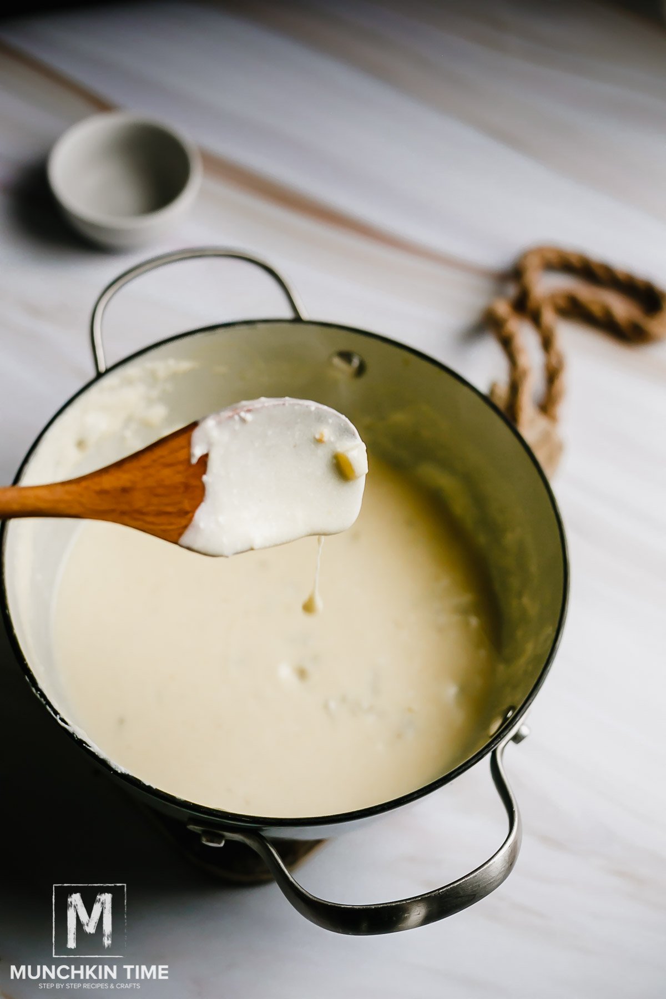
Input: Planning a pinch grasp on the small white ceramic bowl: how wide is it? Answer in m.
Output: 0.087 meters
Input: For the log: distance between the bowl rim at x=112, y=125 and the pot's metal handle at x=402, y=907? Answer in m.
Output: 0.475 meters
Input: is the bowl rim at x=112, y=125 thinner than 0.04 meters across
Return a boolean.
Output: false
